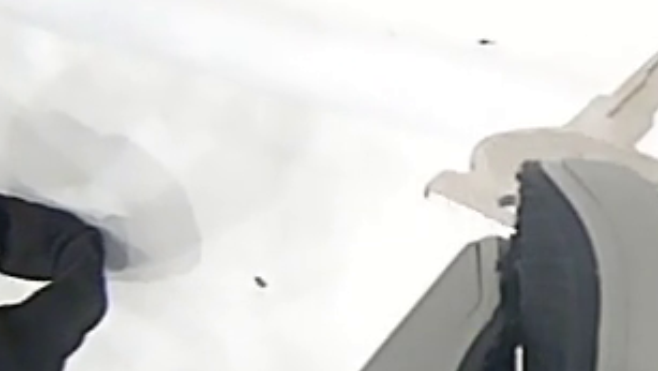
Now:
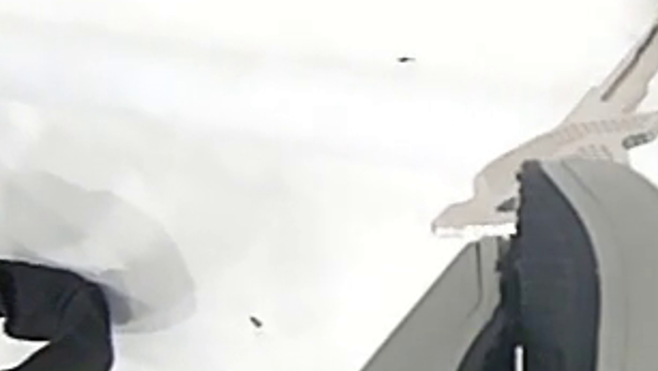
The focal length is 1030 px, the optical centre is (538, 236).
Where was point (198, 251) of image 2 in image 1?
[209, 205]
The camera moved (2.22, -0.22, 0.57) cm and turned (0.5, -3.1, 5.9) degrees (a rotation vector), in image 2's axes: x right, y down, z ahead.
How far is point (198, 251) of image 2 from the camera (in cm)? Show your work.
Match in image 1: (209, 205)
Lens distortion: small
Corrected for the turn = (209, 205) rotated by (-0.5, 3.1, -5.9) degrees = (268, 245)
Disparity in x = 268 - 198 = 70 px
Pixels from centre = 268 - 538 = -270 px
Depth = (focal length × move right - pixels from centre × move ahead) / disparity = (1030 × 2.22 - (-270) × 0.57) / 70 = (2286.6 - (-153.9)) / 70 = 2440.5 / 70 = 34.9 cm
